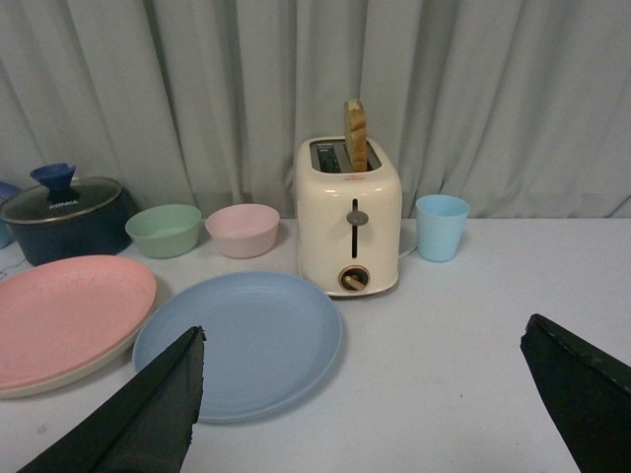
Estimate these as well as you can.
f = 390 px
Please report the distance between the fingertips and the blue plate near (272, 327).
About 386 mm
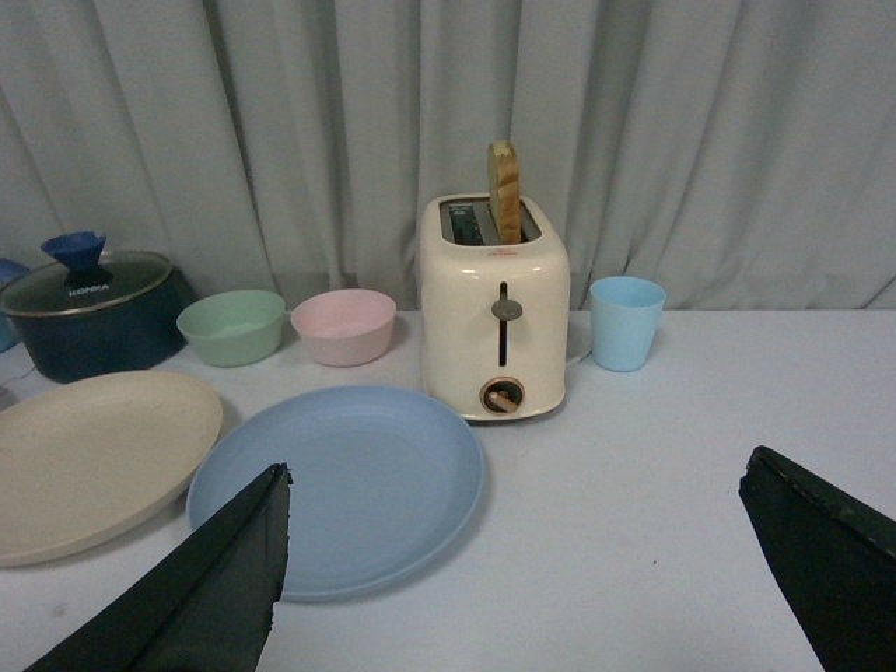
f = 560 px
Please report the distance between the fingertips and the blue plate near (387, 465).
About 385 mm
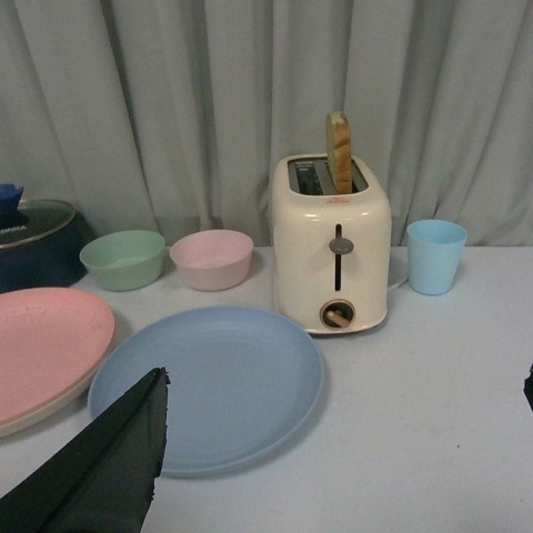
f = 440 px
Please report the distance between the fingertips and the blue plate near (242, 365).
About 389 mm
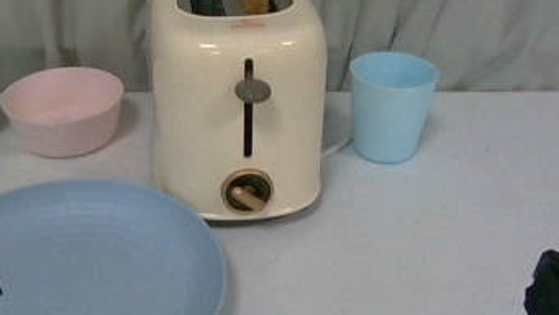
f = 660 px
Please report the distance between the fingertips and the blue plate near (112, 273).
About 386 mm
